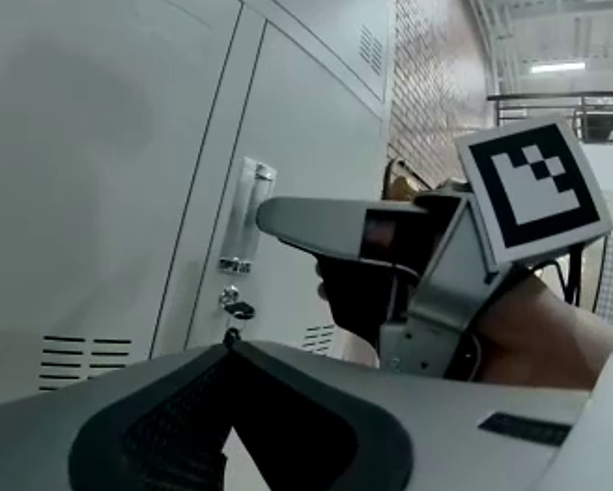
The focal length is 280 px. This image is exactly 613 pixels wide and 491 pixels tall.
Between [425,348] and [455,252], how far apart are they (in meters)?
0.05

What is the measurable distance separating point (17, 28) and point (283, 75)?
236 mm

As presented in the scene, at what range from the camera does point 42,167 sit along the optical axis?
0.12 meters

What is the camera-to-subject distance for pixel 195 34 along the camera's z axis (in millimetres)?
176

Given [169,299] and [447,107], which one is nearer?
[169,299]

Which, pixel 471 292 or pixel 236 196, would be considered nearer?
pixel 471 292

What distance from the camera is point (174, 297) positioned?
0.696ft

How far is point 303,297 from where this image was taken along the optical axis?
1.132 ft

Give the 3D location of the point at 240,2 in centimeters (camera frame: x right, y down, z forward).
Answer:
(-5.0, -22.6, 20.0)

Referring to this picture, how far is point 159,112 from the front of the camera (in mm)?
170

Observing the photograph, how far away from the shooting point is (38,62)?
9.8 cm

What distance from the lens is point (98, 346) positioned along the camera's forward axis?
6.65 inches

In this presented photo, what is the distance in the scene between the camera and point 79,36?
0.368 ft

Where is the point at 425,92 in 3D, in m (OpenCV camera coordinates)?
(0.853, -1.000, 1.754)

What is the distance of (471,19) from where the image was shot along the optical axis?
11.479ft

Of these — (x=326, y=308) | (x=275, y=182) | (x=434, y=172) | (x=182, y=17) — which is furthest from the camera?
(x=434, y=172)

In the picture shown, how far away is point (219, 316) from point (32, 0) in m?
0.29

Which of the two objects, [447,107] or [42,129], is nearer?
[42,129]

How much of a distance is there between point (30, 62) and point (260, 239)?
0.24 m

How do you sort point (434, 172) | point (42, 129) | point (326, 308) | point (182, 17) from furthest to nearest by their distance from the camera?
point (434, 172) > point (326, 308) > point (182, 17) > point (42, 129)

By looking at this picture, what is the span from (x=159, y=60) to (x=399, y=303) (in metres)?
0.23

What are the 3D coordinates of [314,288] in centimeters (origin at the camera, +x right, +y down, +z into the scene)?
(1.1, 5.4, 35.9)

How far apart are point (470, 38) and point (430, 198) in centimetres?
473.5
